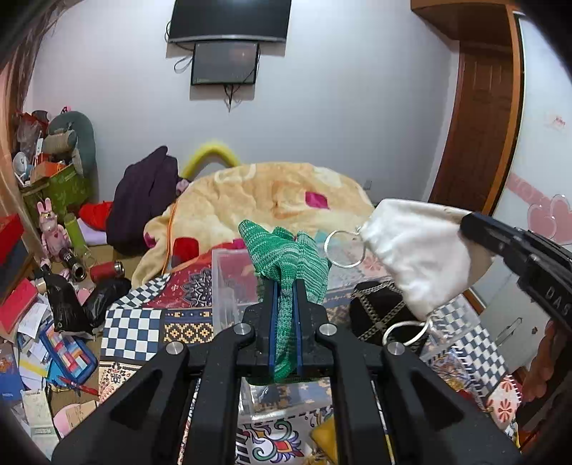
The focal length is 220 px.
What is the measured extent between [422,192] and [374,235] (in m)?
2.454

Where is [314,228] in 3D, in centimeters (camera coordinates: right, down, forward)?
(7.3, -0.6, 55.7)

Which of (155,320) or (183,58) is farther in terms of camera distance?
(183,58)

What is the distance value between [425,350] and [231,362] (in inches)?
10.16

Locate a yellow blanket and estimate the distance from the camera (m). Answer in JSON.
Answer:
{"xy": [272, 200], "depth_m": 0.707}

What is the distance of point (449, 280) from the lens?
0.117 m

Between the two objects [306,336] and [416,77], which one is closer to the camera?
[306,336]

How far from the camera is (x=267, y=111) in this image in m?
1.291

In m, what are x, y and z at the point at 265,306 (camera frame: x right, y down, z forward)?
(-0.009, 0.034, 0.094)

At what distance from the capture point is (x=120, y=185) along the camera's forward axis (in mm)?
657

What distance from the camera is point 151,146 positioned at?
46.88 inches

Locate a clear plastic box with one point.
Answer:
(232, 283)

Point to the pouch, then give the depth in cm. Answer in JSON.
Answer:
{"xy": [411, 250], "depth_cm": 13.6}

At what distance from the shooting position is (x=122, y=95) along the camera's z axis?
917 millimetres

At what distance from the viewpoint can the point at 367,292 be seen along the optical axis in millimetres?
241

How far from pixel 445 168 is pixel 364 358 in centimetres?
243.1

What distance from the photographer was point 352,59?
3.845ft

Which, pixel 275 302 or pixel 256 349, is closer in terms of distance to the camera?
pixel 256 349

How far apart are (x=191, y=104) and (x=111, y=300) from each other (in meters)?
1.214

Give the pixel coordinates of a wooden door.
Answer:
(479, 125)

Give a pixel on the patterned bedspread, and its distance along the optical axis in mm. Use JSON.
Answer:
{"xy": [136, 322], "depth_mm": 202}

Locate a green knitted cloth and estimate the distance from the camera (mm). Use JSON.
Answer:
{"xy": [286, 254], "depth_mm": 131}

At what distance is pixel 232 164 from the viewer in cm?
142.2
